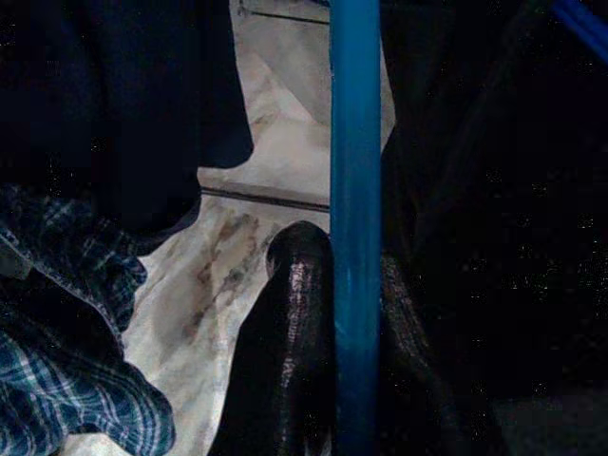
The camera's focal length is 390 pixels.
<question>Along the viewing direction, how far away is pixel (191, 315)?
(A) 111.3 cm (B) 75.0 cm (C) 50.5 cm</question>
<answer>B</answer>
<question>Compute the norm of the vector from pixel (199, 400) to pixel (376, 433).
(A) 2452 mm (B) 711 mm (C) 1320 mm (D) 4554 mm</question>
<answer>B</answer>
